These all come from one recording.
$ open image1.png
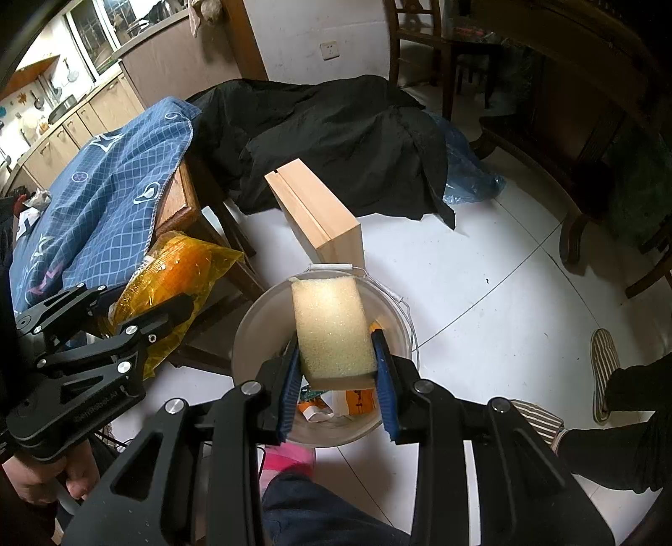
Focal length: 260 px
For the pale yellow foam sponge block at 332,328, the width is 3.0 cm.
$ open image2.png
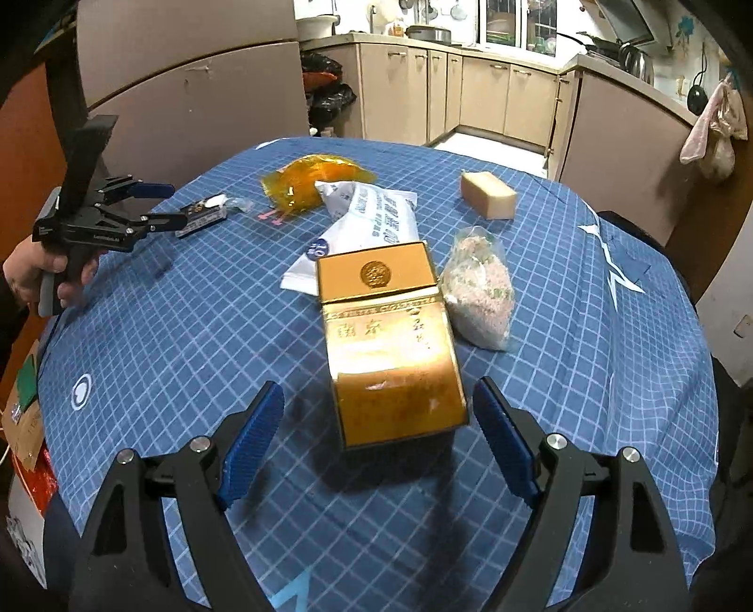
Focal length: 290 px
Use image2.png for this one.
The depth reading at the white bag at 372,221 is 16.5 cm.
